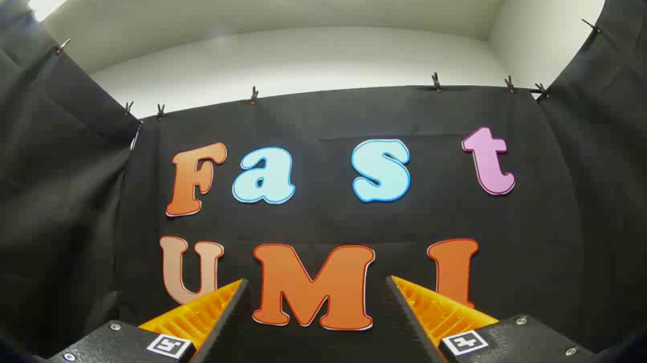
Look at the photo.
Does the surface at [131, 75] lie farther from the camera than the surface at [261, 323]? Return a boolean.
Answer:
true
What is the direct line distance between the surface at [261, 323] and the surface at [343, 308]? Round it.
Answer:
25 centimetres
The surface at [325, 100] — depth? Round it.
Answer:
102 centimetres
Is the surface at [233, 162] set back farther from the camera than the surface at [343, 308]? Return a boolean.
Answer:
true
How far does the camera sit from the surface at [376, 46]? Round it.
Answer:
202 centimetres
